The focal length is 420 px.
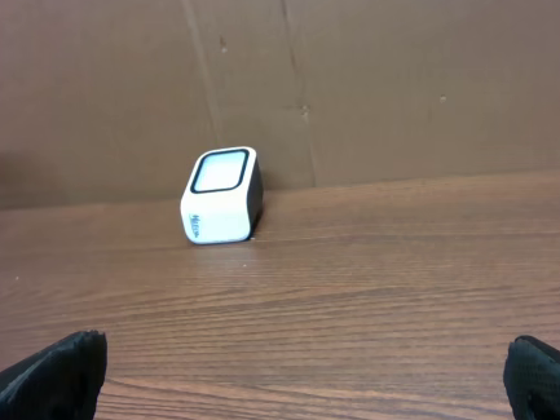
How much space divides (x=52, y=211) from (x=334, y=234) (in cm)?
56.6

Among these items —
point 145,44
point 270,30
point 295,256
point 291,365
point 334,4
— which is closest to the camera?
point 291,365

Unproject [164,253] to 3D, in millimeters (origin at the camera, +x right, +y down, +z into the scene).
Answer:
(-147, 56, 551)

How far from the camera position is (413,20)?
50.8cm

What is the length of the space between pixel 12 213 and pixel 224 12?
575mm

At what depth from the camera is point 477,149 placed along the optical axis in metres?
0.557

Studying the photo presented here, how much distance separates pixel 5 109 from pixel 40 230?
23.7 centimetres

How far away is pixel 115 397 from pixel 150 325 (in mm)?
85

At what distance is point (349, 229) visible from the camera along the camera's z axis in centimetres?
51.0

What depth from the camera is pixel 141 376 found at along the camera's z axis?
0.363 m

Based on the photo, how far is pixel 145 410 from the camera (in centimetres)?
32.9

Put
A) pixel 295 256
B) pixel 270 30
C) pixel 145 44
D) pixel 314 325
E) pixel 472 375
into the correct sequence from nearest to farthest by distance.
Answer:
pixel 472 375, pixel 314 325, pixel 295 256, pixel 270 30, pixel 145 44

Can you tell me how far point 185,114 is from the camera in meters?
0.664

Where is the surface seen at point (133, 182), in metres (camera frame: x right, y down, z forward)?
(-0.256, -0.048, 0.756)

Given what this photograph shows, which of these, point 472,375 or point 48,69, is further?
point 48,69

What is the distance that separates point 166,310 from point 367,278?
0.208m

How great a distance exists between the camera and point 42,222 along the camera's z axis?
0.751m

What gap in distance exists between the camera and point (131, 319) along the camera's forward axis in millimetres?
438

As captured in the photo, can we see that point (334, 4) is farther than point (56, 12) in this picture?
No

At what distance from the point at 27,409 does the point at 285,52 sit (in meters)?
0.561

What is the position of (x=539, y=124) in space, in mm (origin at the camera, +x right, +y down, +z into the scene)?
(338, -111, 519)

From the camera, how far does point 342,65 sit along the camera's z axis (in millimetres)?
560

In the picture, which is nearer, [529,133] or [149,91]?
[529,133]
